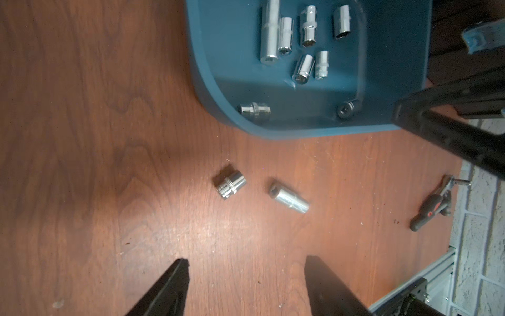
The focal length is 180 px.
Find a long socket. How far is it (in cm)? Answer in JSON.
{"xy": [289, 197], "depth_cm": 18.7}
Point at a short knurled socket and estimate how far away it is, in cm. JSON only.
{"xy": [229, 183], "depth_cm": 15.6}
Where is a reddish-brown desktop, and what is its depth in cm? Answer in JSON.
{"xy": [81, 136], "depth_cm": 11.9}
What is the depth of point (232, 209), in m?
0.176
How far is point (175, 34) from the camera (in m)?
0.136
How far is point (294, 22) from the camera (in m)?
0.182
